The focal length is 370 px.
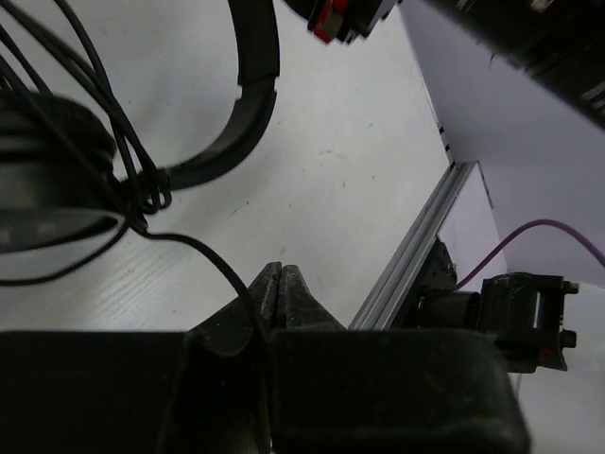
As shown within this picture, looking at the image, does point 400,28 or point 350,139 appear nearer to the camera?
point 350,139

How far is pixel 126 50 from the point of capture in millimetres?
214

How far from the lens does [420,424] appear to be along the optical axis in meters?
0.030

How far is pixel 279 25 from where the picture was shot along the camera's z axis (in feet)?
1.005

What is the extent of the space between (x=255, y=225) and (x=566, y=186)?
505 millimetres

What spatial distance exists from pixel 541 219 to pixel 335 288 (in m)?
0.436

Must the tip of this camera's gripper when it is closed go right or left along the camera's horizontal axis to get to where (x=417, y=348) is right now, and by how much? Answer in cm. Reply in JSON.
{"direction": "right", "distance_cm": 1.7}

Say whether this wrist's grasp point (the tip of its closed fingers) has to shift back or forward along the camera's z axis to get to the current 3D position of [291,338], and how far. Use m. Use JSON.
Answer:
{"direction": "back", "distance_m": 0.114}

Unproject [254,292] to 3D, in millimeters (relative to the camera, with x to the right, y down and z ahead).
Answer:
(-12, 18, 109)

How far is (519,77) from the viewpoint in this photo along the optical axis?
483 millimetres

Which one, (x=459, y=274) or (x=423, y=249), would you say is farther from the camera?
(x=459, y=274)

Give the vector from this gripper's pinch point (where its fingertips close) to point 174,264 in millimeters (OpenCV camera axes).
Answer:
(-69, 4, 78)

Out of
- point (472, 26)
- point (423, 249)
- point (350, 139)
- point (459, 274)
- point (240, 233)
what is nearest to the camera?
point (472, 26)

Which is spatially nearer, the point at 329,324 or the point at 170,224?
the point at 329,324

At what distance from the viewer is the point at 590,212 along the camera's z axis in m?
0.544

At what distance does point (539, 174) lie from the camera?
548 millimetres

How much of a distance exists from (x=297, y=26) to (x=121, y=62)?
0.171 metres

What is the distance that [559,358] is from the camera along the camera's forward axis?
309mm

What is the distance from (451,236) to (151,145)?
17.50 inches

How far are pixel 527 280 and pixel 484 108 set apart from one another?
29.2cm

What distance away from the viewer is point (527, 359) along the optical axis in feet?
1.072

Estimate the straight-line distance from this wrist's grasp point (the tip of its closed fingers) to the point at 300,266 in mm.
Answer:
160

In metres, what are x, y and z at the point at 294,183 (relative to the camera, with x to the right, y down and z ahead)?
(-0.001, -0.039, 0.309)

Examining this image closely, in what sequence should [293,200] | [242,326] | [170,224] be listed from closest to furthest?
1. [242,326]
2. [170,224]
3. [293,200]

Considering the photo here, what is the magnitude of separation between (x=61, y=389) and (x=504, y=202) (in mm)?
680

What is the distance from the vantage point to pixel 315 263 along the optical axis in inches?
12.67

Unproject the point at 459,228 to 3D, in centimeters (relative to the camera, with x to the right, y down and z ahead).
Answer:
(24.7, -0.3, 55.6)
